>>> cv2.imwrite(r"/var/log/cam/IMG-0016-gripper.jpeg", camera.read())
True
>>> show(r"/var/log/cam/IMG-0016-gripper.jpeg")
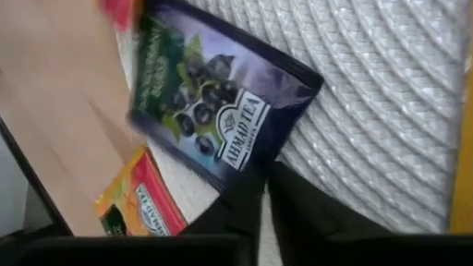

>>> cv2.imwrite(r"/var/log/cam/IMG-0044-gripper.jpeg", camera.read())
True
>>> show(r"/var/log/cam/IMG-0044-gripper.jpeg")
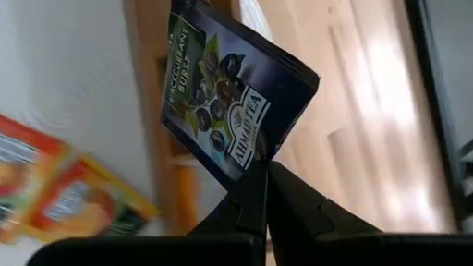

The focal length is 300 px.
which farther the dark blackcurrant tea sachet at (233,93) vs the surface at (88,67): surface at (88,67)
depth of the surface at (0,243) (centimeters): 20.9
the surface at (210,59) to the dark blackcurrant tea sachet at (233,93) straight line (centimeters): 1.8
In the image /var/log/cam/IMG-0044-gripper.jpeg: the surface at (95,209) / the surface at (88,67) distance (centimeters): 10.8
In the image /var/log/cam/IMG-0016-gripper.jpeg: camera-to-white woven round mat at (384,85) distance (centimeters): 7.3
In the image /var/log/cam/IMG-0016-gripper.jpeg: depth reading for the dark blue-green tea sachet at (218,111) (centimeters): 10.2
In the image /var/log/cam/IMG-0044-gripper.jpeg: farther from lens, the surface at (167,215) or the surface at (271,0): surface at (271,0)
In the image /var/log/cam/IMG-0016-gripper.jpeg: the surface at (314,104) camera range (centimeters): 8.8
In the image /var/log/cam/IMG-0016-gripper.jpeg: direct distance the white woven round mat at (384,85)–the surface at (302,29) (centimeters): 2.7
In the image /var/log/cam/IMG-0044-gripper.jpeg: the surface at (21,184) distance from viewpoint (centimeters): 21.0
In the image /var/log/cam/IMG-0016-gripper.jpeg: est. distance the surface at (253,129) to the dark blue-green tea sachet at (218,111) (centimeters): 1.4
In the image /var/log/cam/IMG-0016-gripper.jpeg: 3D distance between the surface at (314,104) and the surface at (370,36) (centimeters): 2.4
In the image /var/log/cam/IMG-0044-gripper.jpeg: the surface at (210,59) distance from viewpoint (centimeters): 12.2
